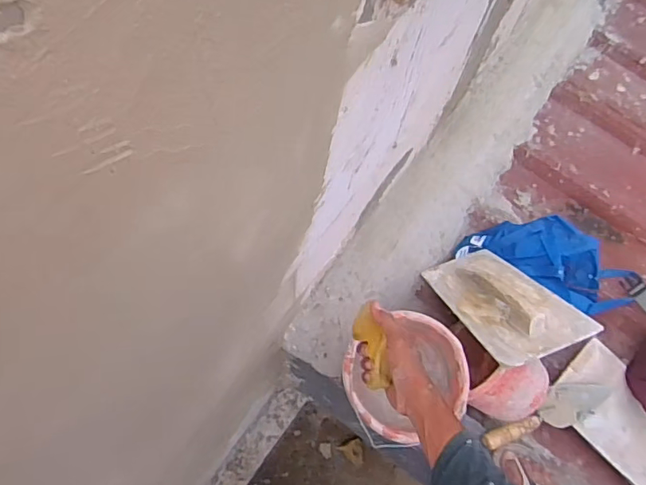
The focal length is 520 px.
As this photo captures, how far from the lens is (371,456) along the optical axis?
1939 millimetres

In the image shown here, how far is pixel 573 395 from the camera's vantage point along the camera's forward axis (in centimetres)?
111.8

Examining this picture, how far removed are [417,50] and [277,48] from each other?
1.197 ft

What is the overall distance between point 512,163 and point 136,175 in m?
1.298

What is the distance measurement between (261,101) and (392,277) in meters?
0.912

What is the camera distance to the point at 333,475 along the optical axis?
1.946 m

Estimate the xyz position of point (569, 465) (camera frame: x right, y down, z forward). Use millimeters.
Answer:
(538, 487, 1158)

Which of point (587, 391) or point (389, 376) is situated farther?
point (587, 391)

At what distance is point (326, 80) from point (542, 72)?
120.1 centimetres

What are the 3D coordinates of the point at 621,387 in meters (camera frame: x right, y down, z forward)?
(0.645, 0.312, 1.143)

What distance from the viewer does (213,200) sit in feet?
1.216

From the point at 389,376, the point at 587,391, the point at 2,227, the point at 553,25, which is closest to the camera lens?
the point at 2,227

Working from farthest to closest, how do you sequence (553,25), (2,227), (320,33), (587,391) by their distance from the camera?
(553,25)
(587,391)
(320,33)
(2,227)

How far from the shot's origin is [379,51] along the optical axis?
19.68 inches

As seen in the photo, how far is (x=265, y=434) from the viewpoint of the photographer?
1.786 meters

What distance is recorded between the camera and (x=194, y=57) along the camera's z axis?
0.244 meters

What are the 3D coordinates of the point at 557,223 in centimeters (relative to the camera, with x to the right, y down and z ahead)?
(54.3, -4.4, 121.7)

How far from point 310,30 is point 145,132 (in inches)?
5.53

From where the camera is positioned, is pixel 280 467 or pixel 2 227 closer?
pixel 2 227

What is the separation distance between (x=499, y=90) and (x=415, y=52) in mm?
842

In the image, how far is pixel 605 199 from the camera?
4.469ft

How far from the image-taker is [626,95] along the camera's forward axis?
150.2 centimetres

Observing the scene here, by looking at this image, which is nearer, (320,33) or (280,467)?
(320,33)
